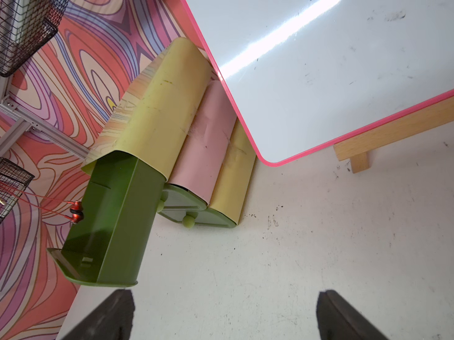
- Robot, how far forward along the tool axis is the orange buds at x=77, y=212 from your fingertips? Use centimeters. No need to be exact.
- 23 centimeters
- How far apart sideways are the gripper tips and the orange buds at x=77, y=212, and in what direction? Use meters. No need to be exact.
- 0.26 meters to the left
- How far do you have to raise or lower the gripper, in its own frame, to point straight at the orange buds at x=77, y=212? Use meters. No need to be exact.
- 0.11 meters down
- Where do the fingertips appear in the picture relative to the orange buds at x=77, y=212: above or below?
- below
